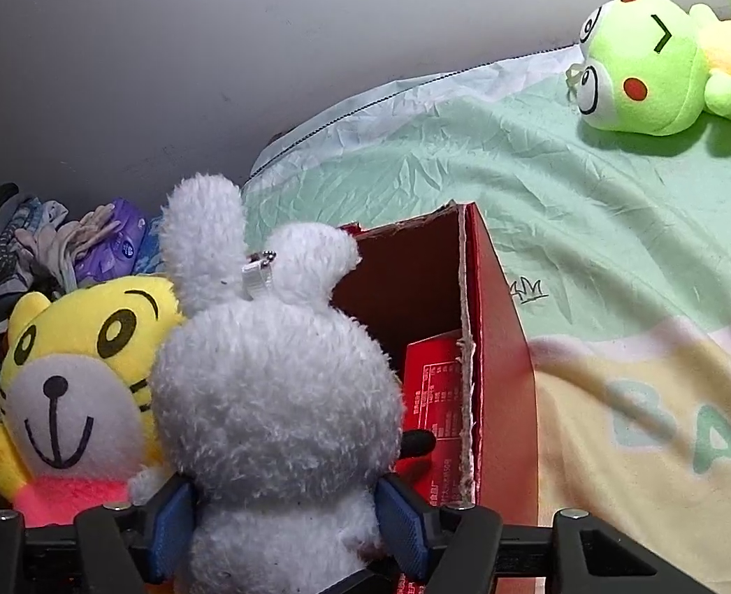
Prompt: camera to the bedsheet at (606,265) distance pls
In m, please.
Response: 0.297 m from the camera.

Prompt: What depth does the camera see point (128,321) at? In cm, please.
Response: Its depth is about 19.3 cm.

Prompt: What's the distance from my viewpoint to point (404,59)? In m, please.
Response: 0.553 m from the camera.

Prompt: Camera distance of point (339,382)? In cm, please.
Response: It's about 12.0 cm away.

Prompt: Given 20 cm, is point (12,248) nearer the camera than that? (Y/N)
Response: N

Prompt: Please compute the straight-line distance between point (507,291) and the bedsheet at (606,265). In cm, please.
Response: It comes to 10.9 cm.

